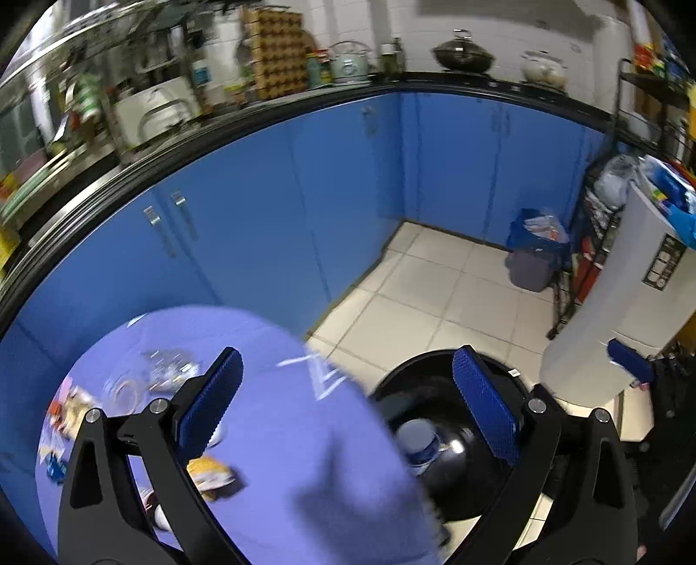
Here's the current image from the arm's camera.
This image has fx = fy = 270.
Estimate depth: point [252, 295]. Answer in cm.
Depth: 68.1 cm.

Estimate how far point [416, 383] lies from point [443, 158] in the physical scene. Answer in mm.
1072 mm

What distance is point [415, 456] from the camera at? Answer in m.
Close to 0.372 m.

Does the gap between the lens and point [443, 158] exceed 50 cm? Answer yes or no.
yes

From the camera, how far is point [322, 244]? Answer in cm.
About 87.7 cm from the camera.

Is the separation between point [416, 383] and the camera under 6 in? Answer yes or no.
no

